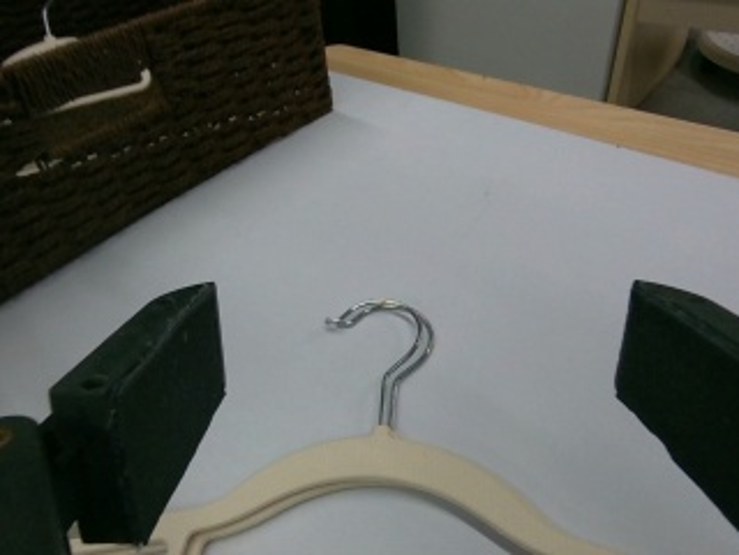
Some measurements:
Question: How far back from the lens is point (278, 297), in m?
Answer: 0.292 meters

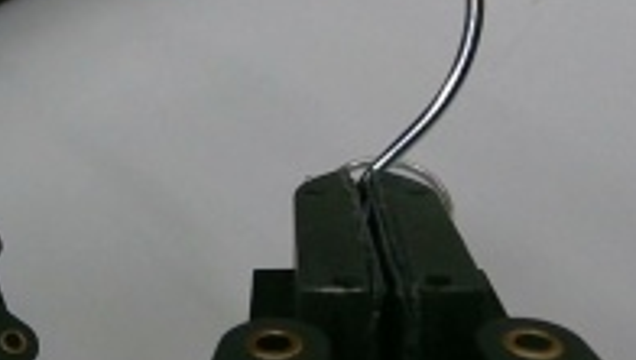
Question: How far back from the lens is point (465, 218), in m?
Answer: 0.237 meters

